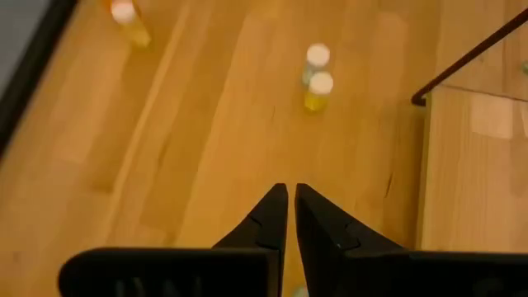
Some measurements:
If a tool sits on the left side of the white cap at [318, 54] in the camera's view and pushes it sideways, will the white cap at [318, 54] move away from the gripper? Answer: Yes.
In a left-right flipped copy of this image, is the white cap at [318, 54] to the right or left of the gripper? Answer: Left.
